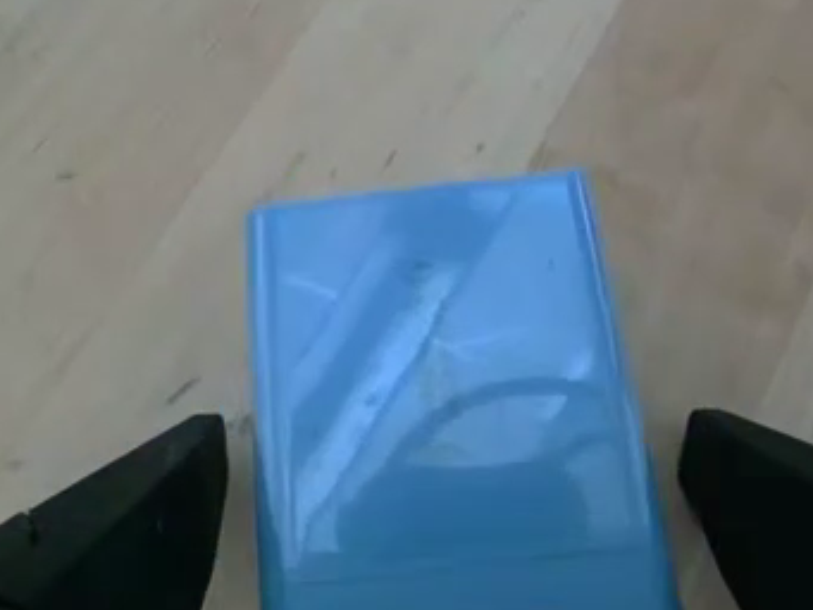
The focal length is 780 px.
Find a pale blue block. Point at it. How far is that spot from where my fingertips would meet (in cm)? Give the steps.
Where the fingertips would meet: at (454, 438), depth ≈ 11.0 cm
Pale blue block: at (463, 544), depth ≈ 8.0 cm
Forward = object depth - fingertip depth = 8.0 - 11.0 = -3.0 cm
Right of the fingertips ≈ -0.2 cm
Down from the fingertips ≈ 0.6 cm
Total distance = √(forward² + right² + down²) = √((-3.0)² + (-0.2)² + 0.6²) = 3.1 cm
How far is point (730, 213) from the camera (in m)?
0.118
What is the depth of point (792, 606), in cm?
8.3
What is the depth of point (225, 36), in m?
0.134
